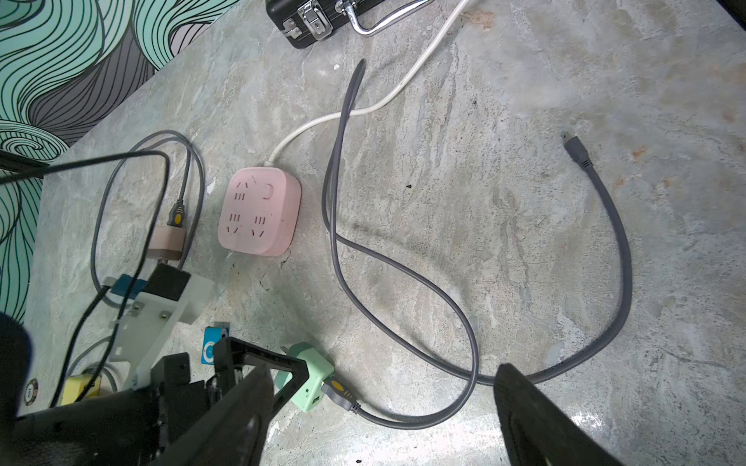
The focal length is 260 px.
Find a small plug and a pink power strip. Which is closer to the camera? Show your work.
Small plug: pixel (576, 149), depth ≈ 21.9 cm
Pink power strip: pixel (257, 222), depth ≈ 30.6 cm
Depths: 21.9 < 30.6
Closer: small plug
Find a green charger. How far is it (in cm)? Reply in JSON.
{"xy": [307, 397], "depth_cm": 24.9}
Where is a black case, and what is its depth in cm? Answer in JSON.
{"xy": [291, 15], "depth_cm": 33.0}
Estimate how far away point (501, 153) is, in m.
0.250
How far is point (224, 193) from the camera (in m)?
0.382
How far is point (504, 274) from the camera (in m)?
0.228
